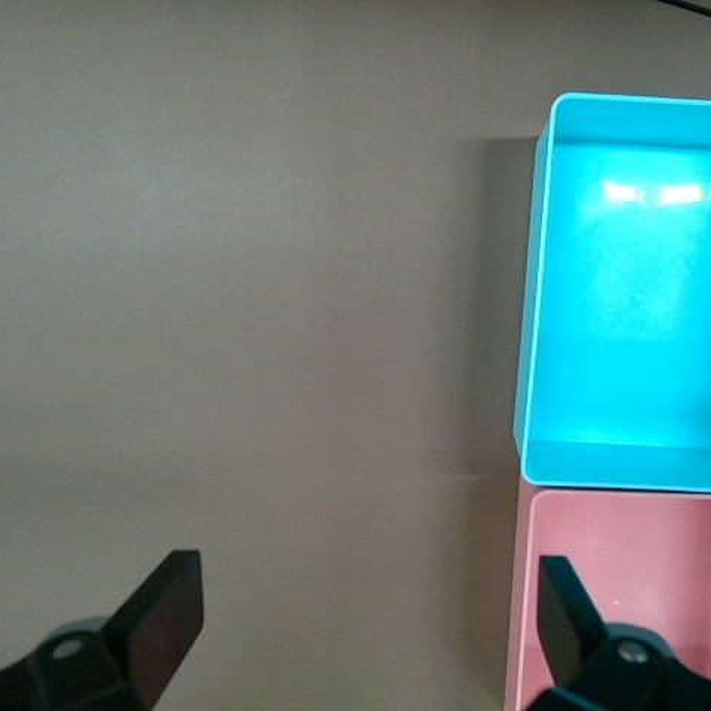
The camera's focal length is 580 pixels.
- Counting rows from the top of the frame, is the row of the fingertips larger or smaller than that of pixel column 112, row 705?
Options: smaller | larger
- smaller
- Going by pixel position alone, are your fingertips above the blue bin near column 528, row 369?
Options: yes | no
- no
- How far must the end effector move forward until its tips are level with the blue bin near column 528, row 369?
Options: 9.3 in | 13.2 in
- 13.2 in
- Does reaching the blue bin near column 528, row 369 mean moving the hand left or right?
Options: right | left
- right
